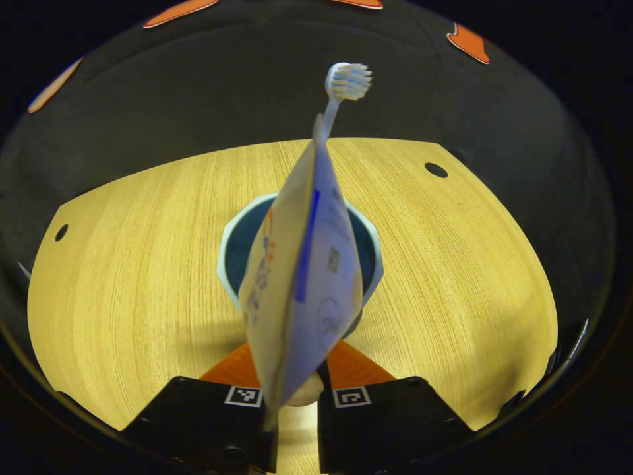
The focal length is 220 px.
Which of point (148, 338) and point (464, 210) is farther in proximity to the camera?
point (464, 210)

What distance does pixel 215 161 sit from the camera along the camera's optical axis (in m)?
0.345

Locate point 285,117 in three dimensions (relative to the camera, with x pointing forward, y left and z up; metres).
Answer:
(0.319, 0.049, 0.246)

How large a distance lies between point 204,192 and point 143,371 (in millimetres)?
323

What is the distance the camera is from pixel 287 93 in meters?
0.270

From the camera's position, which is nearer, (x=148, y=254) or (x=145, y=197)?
(x=148, y=254)

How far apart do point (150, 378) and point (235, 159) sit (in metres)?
0.425

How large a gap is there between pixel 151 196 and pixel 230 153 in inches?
7.09

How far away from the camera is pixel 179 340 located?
0.588 ft

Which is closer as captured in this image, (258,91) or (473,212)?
(258,91)

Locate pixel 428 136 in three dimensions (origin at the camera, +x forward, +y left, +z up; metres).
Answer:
(0.434, -0.297, 0.296)

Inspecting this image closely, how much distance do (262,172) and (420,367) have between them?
0.400 meters

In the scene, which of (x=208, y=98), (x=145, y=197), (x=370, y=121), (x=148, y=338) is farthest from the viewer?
(x=370, y=121)

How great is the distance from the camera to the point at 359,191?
0.320m

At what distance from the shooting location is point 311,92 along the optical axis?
0.277m

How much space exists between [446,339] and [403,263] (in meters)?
0.132

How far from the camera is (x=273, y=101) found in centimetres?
28.0

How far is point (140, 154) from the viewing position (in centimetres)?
27.0

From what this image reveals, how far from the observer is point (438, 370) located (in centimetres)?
17.7

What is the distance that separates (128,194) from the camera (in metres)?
0.296

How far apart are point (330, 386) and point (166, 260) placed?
0.273 metres

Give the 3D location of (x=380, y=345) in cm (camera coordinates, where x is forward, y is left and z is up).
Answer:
(19.9, -7.5, -13.4)

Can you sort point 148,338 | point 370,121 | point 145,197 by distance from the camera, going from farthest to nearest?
1. point 370,121
2. point 145,197
3. point 148,338
